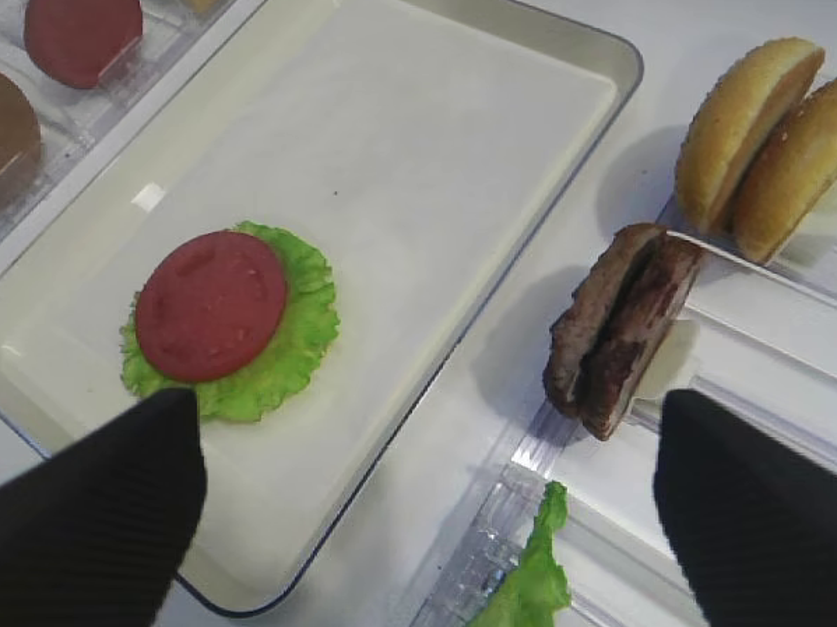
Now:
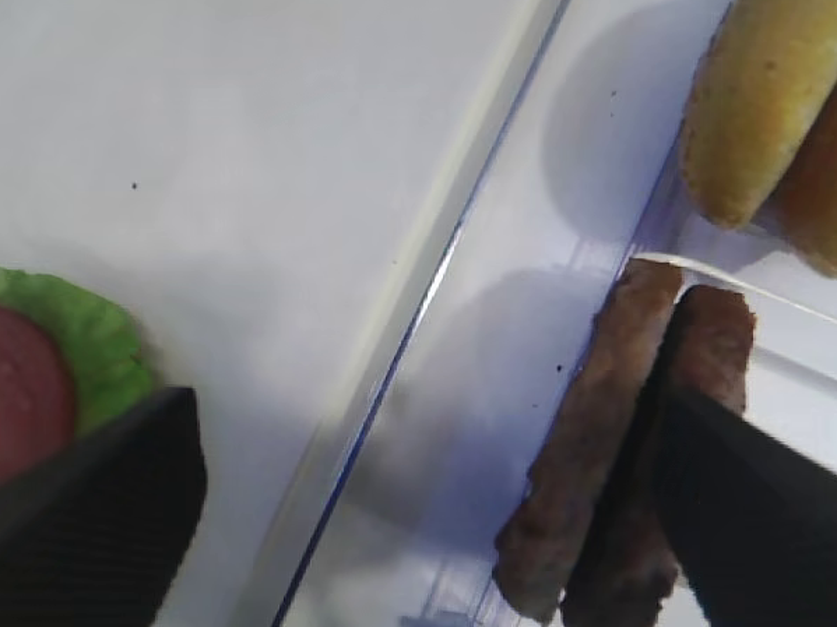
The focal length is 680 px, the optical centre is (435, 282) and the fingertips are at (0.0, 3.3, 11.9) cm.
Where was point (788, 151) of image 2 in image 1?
[725, 164]
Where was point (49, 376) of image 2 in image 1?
[277, 282]
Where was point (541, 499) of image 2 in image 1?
[577, 303]
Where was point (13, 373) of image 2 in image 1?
[255, 275]
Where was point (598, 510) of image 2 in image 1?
[607, 310]
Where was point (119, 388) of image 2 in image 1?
[315, 295]
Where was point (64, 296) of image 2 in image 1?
[289, 242]
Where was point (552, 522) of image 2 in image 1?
[583, 313]
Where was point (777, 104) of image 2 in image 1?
[719, 139]
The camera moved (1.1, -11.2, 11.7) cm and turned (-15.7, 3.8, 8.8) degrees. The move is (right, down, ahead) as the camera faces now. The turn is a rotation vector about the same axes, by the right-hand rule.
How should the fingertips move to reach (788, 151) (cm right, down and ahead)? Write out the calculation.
Same point in image 1: (725, 164)
Lens distortion: small
With the camera's turn undone = (725, 164) rotated by (15.7, -3.8, -8.8) degrees = (661, -81)
Shift in y = -81 - 151 = -232 px
Pixels from centre = -81 - 282 = -363 px
Depth = (focal length * move down - pixels from centre * move ahead) / shift = (680 * (-11.2) - (-363) * 11.7) / (-232) = (-7616 - (-4247.1)) / (-232) = -3368.9 / (-232) = 14.5 cm
Right of the camera = (x - centre x) * depth / focal length = (788 - 435) * 14.5 / 680 = 7.5 cm
Down from the camera = (y - centre y) * depth / focal length = (151 - 282) * 14.5 / 680 = -2.8 cm
From the fingertips = (right, down, depth) - fingertips = (7.5, -2.8, 14.5) - (0.0, 3.3, 11.9) = (7.5, -6.1, 2.6) cm
Is that point where the fingertips would close? no
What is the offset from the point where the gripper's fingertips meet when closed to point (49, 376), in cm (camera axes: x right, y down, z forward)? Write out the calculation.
Same point in image 1: (277, 282)
Lens distortion: small
With the camera's turn undone = (277, 282) rotated by (15.7, -3.8, -8.8) degrees = (209, 119)
Shift in y = 119 - 376 = -257 px
Pixels from centre = 119 - 282 = -163 px
Depth = (focal length * move down - pixels from centre * move ahead) / shift = (680 * (-11.2) - (-163) * 11.7) / (-257) = (-7616 - (-1907.1)) / (-257) = -5708.9 / (-257) = 22.2 cm
Right of the camera = (x - centre x) * depth / focal length = (49 - 435) * 22.2 / 680 = -12.6 cm
Down from the camera = (y - centre y) * depth / focal length = (376 - 282) * 22.2 / 680 = 3.1 cm
From the fingertips = (right, down, depth) - fingertips = (-12.6, 3.1, 22.2) - (0.0, 3.3, 11.9) = (-12.6, -0.2, 10.3) cm
Is that point where the fingertips would close? no
